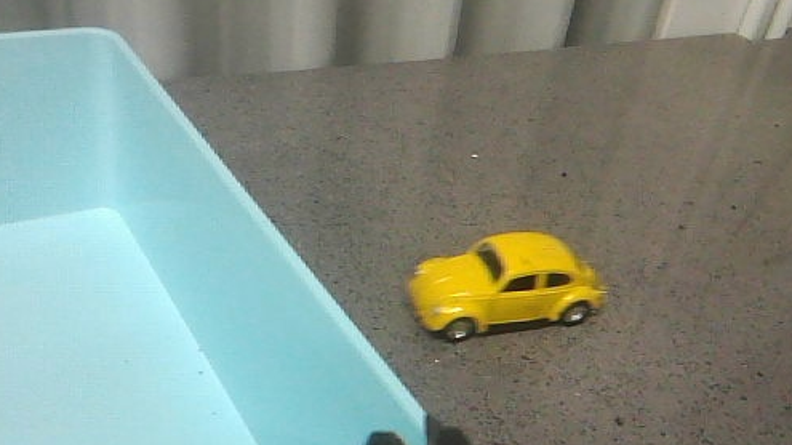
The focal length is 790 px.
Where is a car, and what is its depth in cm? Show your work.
Location: (516, 276)
Edge pixels: (411, 297), (595, 270)
Apparent size = sqrt((595 - 411)^2 + (297 - 270)^2) = 186 px
Real size: about 10.0 cm
Depth = focal length * real size / apparent size = 790 * 10.0 / 186 = 42.5 cm
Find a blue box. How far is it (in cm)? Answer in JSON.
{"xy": [143, 397], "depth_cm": 33.3}
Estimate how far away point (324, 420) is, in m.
0.261
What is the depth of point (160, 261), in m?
0.378
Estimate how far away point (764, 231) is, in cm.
55.1
